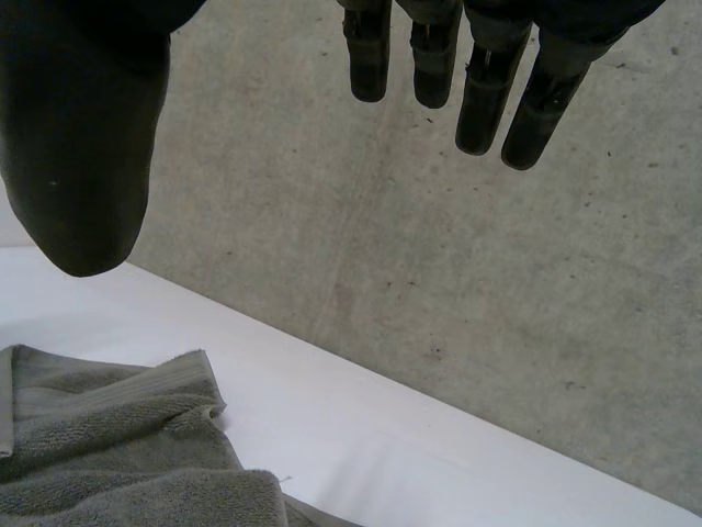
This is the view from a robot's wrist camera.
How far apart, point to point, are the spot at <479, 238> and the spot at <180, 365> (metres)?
0.464m

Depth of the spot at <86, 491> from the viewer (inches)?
12.1in

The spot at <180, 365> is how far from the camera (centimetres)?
46.6cm

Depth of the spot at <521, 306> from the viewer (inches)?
26.1in

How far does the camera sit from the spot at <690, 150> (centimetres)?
58.0cm

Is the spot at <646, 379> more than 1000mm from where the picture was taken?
No

